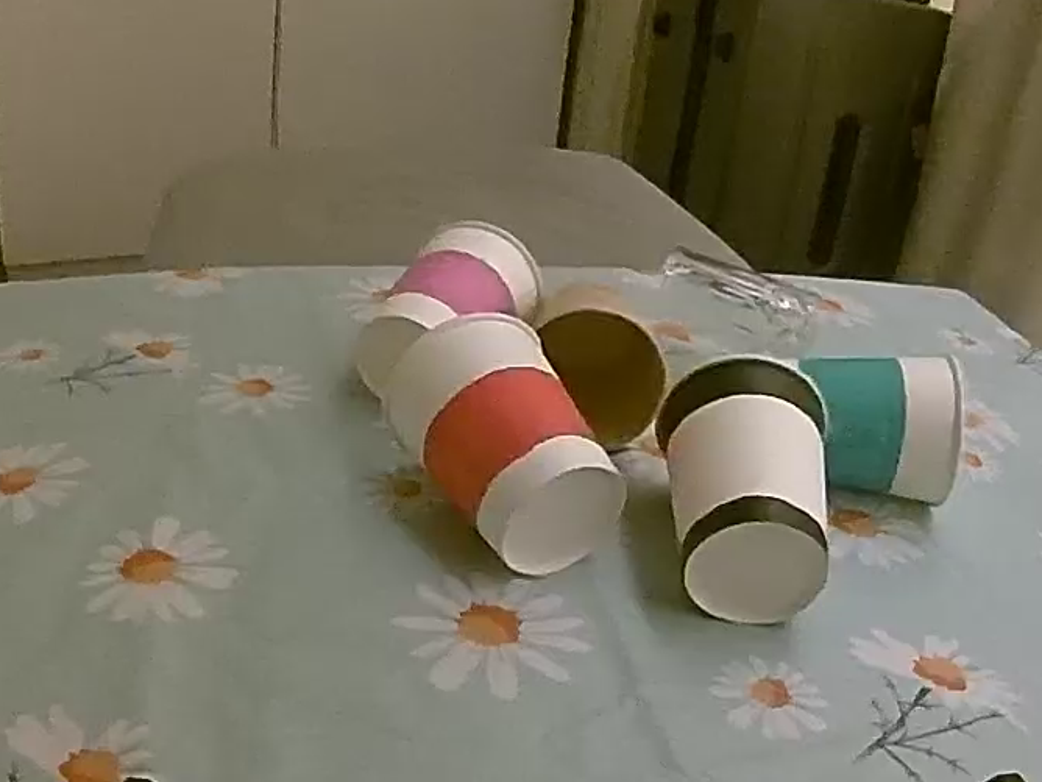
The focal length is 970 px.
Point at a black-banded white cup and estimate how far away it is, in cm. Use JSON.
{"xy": [746, 487], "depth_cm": 34.5}
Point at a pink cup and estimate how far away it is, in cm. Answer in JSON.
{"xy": [453, 284], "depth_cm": 45.1}
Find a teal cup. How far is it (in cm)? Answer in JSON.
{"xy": [886, 425], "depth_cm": 41.5}
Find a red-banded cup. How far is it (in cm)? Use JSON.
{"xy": [507, 464], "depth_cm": 34.8}
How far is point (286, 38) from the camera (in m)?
1.377
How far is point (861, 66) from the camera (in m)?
1.153
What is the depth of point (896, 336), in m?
0.628
